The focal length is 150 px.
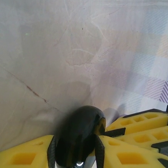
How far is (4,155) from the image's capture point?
0.063 m

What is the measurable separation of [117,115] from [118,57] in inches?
3.39

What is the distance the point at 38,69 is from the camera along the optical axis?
0.071m

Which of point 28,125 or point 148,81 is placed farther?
point 148,81

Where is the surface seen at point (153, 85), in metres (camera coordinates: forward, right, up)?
(0.366, 0.163, -0.004)

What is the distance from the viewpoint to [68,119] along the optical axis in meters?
0.097

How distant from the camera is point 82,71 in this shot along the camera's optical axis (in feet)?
0.337

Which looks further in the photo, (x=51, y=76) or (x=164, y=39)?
(x=164, y=39)

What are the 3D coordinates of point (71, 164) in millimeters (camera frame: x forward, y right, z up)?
(86, -7, -47)

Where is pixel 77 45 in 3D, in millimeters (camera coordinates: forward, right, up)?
(90, -4, 23)

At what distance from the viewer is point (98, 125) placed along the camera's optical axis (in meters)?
0.100

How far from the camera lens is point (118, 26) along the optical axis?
0.128 m

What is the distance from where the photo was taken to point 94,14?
95 mm

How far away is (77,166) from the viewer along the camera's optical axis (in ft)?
0.291

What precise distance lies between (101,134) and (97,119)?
0.55 inches

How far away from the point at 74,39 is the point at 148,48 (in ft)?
0.574

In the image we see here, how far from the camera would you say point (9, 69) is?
0.193 feet

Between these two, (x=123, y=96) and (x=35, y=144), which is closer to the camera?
(x=35, y=144)

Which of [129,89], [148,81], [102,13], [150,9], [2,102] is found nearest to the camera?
[2,102]

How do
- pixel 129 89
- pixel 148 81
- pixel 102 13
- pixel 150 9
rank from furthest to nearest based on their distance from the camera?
pixel 148 81 → pixel 129 89 → pixel 150 9 → pixel 102 13

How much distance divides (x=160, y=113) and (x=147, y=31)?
4.44 inches

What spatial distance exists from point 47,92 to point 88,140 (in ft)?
0.123
